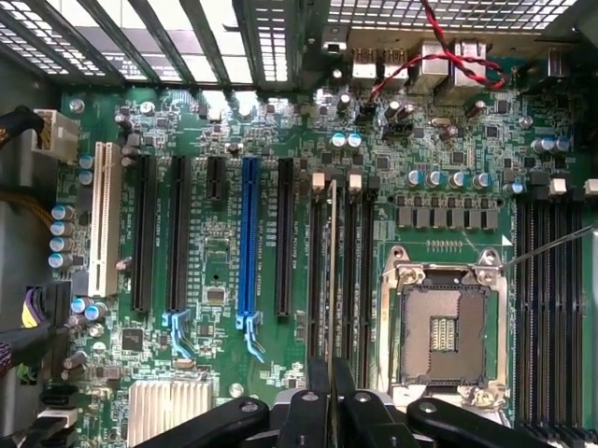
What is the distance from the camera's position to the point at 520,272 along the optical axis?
0.710 feet

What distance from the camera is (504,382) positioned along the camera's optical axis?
0.217m

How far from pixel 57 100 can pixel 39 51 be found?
42 millimetres

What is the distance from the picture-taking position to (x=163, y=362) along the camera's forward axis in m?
0.214

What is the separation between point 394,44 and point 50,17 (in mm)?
165

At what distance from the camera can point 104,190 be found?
0.665 ft

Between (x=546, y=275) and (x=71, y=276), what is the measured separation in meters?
0.281

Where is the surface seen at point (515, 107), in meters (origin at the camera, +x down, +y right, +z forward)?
(-0.074, 0.134, 0.224)

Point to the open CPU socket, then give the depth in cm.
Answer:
(448, 328), 21.8 cm

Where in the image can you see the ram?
(333, 270)

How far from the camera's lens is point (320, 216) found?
0.218 metres

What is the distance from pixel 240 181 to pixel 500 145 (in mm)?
160

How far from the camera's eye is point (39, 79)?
8.19 inches

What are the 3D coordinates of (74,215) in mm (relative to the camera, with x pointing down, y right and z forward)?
(-8, -132, 215)

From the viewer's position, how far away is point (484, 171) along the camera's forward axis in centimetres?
22.2

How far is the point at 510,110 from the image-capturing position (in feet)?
0.735
